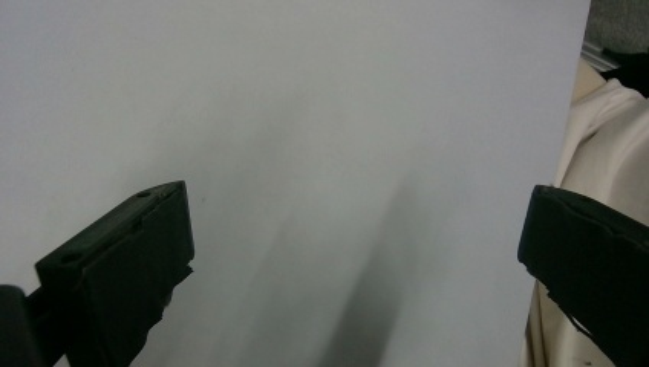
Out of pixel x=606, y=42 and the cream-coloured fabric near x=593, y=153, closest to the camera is the cream-coloured fabric near x=593, y=153.
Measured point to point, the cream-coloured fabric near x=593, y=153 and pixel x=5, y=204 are 31 cm apart.
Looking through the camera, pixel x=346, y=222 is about 15 cm away.
